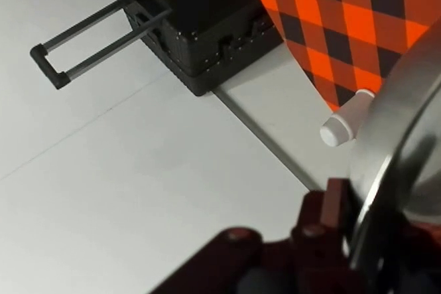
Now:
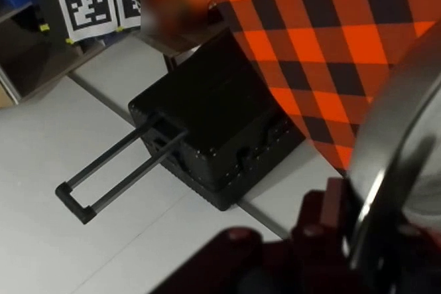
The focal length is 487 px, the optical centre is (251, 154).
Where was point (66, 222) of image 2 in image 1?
[39, 85]
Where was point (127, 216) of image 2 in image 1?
[102, 88]
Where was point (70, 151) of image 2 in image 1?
[49, 13]
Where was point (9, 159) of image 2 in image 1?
out of view
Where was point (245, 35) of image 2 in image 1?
out of view
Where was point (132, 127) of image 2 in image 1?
out of view
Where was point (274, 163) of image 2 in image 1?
[256, 57]
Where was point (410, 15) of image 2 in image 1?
out of view
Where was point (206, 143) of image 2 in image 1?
[189, 26]
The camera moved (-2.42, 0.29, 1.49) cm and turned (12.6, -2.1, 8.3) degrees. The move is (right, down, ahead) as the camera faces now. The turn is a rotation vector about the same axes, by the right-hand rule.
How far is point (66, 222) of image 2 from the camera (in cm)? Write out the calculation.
In image 1: (39, 85)
Lens distortion: small
Corrected for the turn = (39, 85) rotated by (-12.6, 2.1, -8.3) degrees = (60, 222)
Shift in x = 60 − 66 = -6 px, too small to triangulate
Depth ≈ 166.5 cm
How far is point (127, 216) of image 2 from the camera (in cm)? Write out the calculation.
In image 1: (102, 88)
Lens distortion: small
Corrected for the turn = (102, 88) rotated by (-12.6, 2.1, -8.3) degrees = (121, 216)
Shift in x = 121 − 127 = -6 px, too small to triangulate
Depth ≈ 165.7 cm
